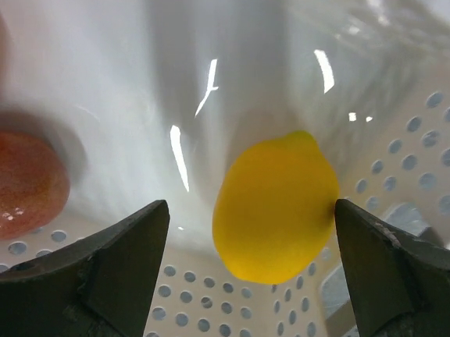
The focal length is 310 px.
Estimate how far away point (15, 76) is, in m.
0.16
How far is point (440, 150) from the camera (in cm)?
14.9
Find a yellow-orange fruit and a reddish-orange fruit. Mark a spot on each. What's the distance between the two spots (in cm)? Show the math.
Yellow-orange fruit: pixel (275, 207), depth ≈ 14.7 cm
Reddish-orange fruit: pixel (27, 182), depth ≈ 15.2 cm
Gap in the image plane ≈ 12.5 cm
Depth gap = 15.2 - 14.7 = 0.5 cm
Straight-line distance = √(gap in the image plane² + depth gap²) = √(12.5² + 0.5²) = 12.5 cm
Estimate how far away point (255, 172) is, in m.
0.15
